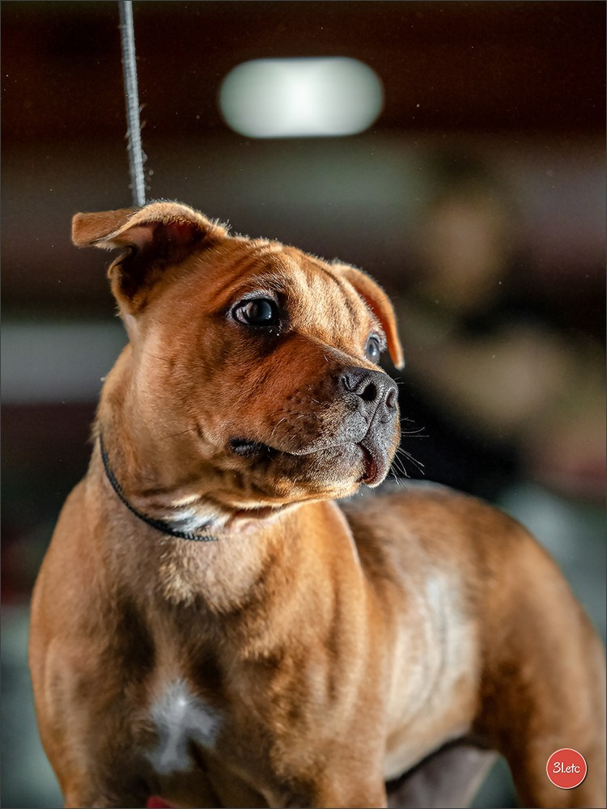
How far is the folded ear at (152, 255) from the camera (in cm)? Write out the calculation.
Endpoints: (117, 303), (223, 225)
True size ~ 7.8 cm
Apparent size = sqrt((223 - 117)**2 + (303 - 225)**2) = 132 px
Focal length ~ 6100 px
Depth = focal length * true size / apparent size = 6100 * 7.8 / 132 = 360.5 cm
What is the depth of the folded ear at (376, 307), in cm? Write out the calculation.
Endpoints: (334, 262), (402, 368)
True size ~ 7.6 cm
Apparent size = sqrt((402 - 334)**2 + (368 - 262)**2) = 126 px
Depth = focal length * true size / apparent size = 6100 * 7.6 / 126 = 367.9 cm
